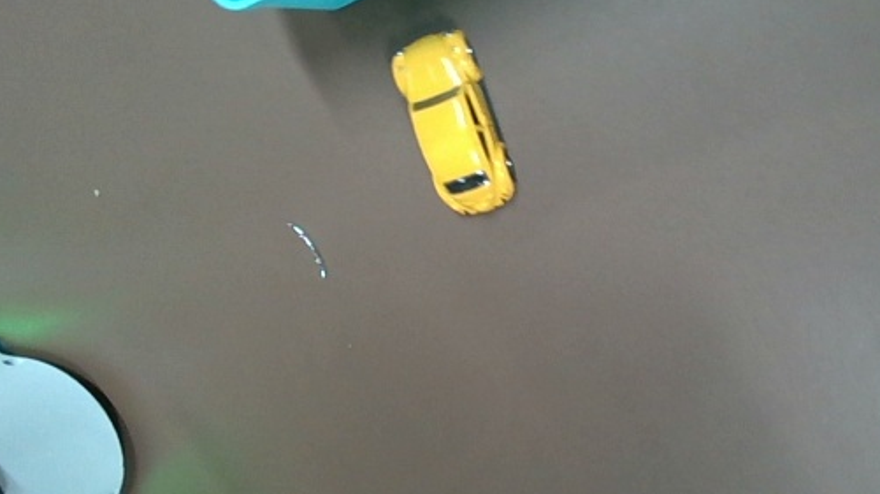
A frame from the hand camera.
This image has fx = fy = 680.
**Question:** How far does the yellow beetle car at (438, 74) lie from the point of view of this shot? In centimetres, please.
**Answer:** Close to 38.3 centimetres.

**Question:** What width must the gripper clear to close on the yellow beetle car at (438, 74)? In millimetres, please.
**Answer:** Something like 44 millimetres.

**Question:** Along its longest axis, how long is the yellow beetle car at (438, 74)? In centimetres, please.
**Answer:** I'd guess 10.5 centimetres.

